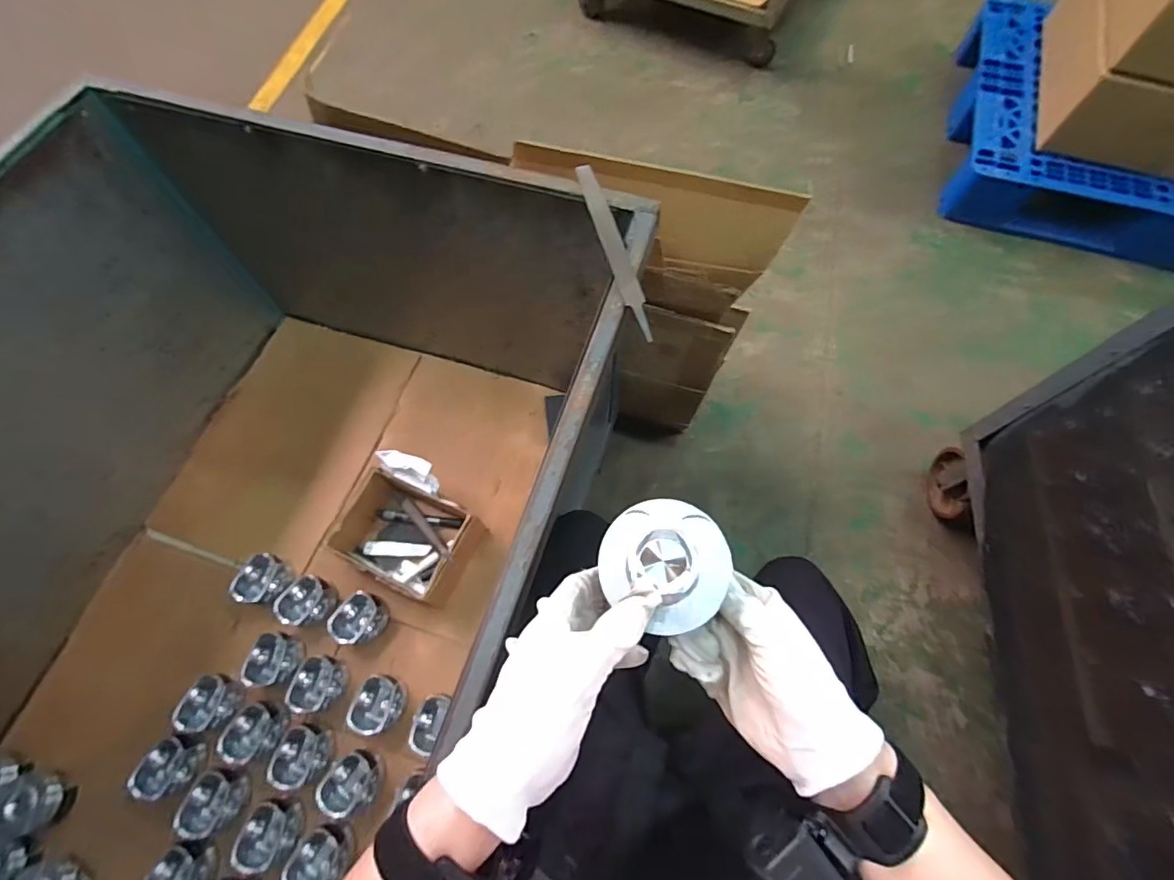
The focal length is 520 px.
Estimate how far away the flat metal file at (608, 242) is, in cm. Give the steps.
Opposite edges: (585, 165), (650, 343)
True size ≈ 19.9 cm
Size in pixels = sqrt((650 - 585)^2 + (343 - 165)^2) = 189 px
Distance = focal length * true size / size in pixels = 520 * 19.9 / 189 = 54.8 cm
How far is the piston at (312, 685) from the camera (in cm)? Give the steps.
Opposite edges: (288, 685), (346, 685)
True size ≈ 9.0 cm
Size in pixels = 346 - 288 = 58 px
Distance = focal length * true size / size in pixels = 520 * 9.0 / 58 = 80.7 cm
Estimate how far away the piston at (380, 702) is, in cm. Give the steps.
Opposite edges: (394, 678), (357, 734)
True size ≈ 10.3 cm
Size in pixels = sqrt((394 - 357)^2 + (734 - 678)^2) = 67 px
Distance = focal length * true size / size in pixels = 520 * 10.3 / 67 = 79.9 cm
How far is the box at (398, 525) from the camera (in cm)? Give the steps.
Opposite edges: (348, 507), (461, 573)
True size ≈ 22.0 cm
Size in pixels = sqrt((461 - 348)^2 + (573 - 507)^2) = 131 px
Distance = focal length * true size / size in pixels = 520 * 22.0 / 131 = 87.3 cm
